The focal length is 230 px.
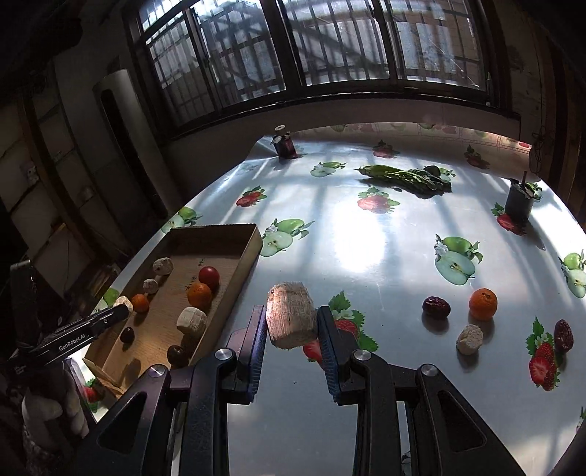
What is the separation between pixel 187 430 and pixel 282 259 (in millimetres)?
277

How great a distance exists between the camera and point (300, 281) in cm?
27.7

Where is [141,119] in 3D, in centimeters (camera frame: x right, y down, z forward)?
(-123.4, -111.7, 133.3)

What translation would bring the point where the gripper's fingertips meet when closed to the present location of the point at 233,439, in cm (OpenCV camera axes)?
(-5.3, 13.7, 2.1)

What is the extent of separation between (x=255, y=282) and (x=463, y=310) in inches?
10.26

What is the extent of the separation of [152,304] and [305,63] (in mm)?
1462

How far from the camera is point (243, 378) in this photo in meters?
0.066

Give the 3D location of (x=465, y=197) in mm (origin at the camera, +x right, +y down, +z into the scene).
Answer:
(329, -104, 316)

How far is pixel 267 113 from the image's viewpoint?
1.195 meters

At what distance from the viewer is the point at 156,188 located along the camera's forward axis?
5.322 ft

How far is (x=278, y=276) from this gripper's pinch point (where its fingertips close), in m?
0.164

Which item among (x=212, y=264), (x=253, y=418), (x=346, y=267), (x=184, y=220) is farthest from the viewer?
(x=184, y=220)

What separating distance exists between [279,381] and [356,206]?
292mm

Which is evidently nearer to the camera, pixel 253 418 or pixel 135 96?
pixel 253 418

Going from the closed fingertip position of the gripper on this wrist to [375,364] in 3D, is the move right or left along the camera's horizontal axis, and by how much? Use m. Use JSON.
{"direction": "right", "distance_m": 0.029}

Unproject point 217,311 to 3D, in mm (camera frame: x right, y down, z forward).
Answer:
(-78, 64, 232)

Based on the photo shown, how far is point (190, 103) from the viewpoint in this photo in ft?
4.849

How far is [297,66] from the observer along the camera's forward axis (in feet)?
3.386

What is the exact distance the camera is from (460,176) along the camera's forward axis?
0.367m

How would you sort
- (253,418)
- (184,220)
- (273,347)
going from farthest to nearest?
1. (184,220)
2. (273,347)
3. (253,418)

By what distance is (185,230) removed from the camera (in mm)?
378

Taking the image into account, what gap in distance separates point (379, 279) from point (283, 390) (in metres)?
0.162

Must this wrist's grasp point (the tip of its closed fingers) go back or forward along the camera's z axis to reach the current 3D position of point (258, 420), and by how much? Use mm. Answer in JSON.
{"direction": "forward", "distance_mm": 34}

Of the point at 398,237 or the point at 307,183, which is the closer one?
the point at 398,237

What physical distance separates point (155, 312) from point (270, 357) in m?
0.198

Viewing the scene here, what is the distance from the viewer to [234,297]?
0.888 feet

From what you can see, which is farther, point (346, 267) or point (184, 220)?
point (184, 220)
